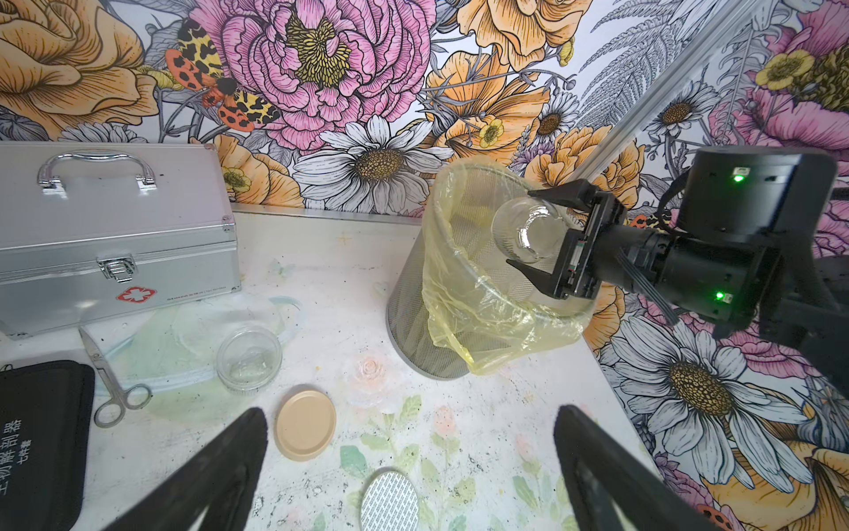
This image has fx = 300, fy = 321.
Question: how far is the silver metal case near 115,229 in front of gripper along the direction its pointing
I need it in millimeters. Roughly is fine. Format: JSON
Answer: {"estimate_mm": 246}

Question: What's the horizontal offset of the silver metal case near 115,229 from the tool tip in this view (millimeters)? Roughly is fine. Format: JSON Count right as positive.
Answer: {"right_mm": -334}

